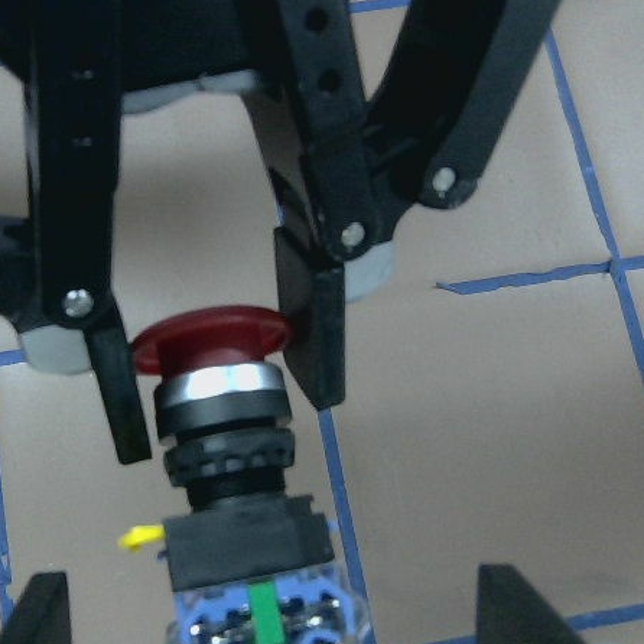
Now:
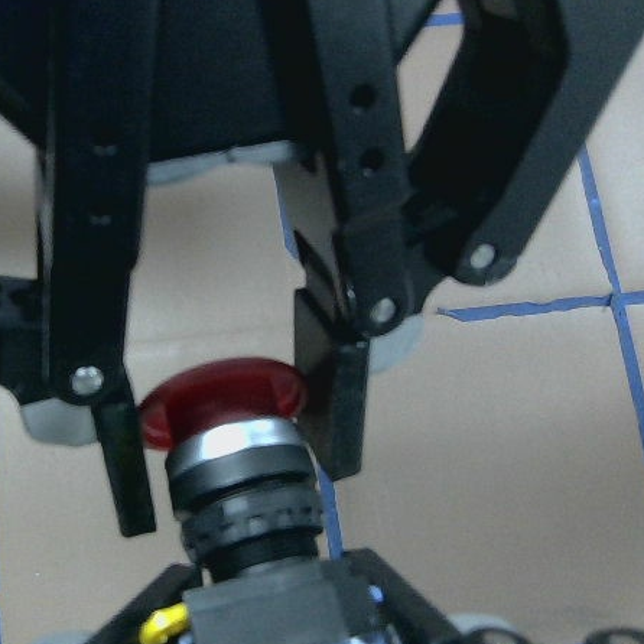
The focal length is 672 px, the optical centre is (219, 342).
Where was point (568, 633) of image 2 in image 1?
[585, 600]
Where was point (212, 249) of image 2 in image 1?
[209, 234]
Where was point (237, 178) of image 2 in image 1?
[230, 163]
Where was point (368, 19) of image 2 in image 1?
out of view
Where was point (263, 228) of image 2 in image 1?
[258, 212]
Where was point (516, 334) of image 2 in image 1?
[516, 304]
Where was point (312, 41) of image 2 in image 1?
out of view
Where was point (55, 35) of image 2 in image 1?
out of view
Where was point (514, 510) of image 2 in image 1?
[523, 479]
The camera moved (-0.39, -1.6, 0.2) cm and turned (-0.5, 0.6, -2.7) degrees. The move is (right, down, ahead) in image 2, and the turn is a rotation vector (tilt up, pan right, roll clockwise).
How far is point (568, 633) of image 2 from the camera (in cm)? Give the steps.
In image 1: (585, 600)
Lens distortion: small
Without the rotation = (585, 600) rotated by (0.5, -0.6, 2.7) degrees = (562, 609)
Disparity in y = 609 - 633 = -24 px
Pixels from centre = 609 - 342 = 267 px
Depth = (focal length × move down - pixels from centre × move ahead) / disparity = (672 × (-1.6) - 267 × 0.2) / (-24) = (-1075.2 - 53.4) / (-24) = -1128.6 / (-24) = 47.0 cm
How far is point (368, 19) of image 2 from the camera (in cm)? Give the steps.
In image 1: out of view, so can't triangulate
Estimated depth ≈ 8.9 cm
